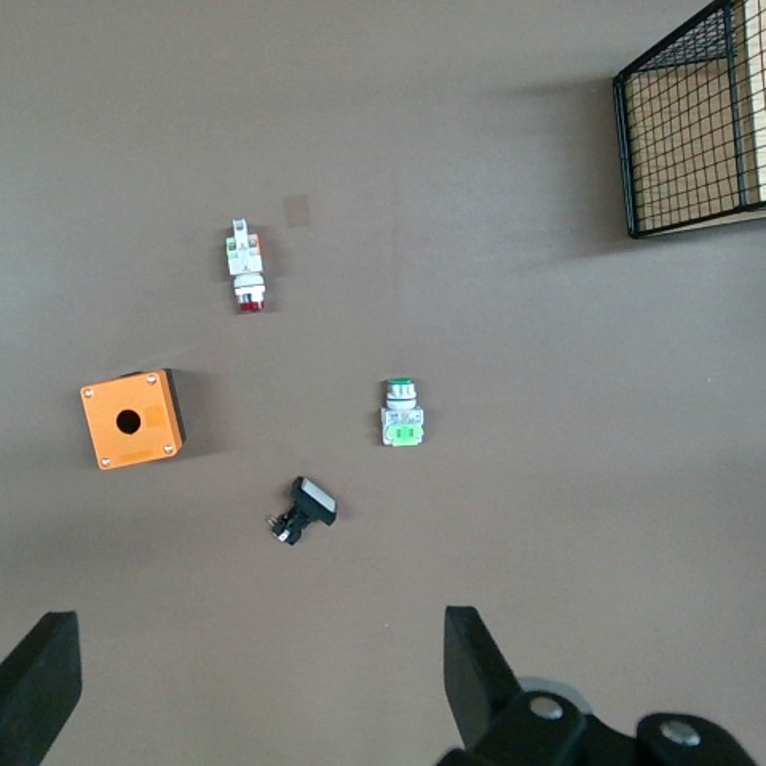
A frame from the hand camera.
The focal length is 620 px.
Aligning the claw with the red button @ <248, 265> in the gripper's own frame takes four centimetres left and fourteen centimetres up.
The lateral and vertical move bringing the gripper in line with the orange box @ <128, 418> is fifteen centimetres left and zero centimetres up.
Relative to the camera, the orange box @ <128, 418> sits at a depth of fifty-six centimetres.
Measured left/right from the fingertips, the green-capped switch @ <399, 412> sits ten centimetres right.
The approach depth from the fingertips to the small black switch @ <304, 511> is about forty-three centimetres.
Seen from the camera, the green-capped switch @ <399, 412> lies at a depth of sixty centimetres.
